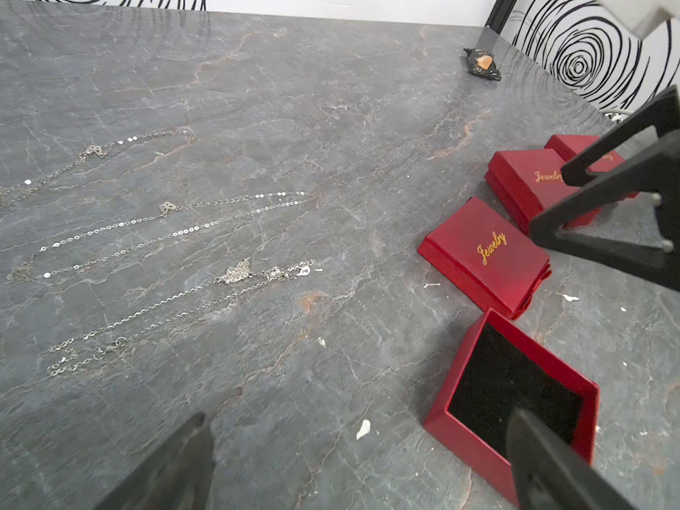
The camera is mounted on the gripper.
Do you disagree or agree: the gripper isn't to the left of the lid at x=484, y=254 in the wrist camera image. disagree
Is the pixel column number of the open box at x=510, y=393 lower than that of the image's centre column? no
